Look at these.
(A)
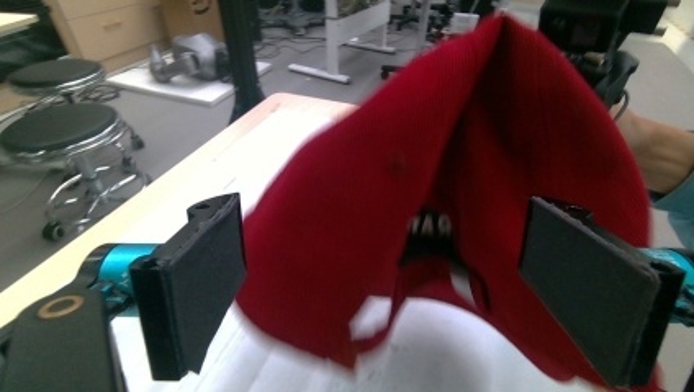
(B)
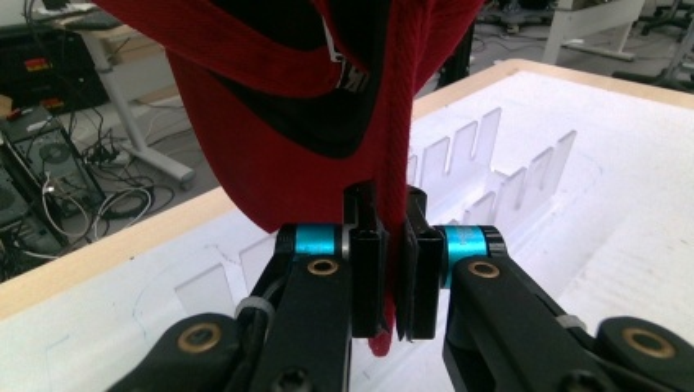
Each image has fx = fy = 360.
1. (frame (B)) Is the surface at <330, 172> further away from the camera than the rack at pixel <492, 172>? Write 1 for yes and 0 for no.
0
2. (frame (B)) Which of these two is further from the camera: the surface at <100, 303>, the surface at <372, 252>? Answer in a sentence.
When the surface at <100, 303> and the surface at <372, 252> are compared by camera distance, the farther is the surface at <100, 303>.
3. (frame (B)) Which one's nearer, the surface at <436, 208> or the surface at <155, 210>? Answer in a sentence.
The nearer to the camera, of the surface at <436, 208> and the surface at <155, 210>, is the surface at <436, 208>.
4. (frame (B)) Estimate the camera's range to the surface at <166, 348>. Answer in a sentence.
The photo places the surface at <166, 348> at a depth of 5.4 centimetres.
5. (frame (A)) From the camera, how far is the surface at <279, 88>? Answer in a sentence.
The camera is separated from the surface at <279, 88> by 233.6 centimetres.
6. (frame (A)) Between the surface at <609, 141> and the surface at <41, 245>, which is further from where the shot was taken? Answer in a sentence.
Between the surface at <41, 245> and the surface at <609, 141>, the greater distance from the camera belongs to the surface at <41, 245>.
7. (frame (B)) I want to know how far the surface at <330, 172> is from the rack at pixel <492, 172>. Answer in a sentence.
The vector from the surface at <330, 172> to the rack at pixel <492, 172> has a length of 25.7 centimetres.
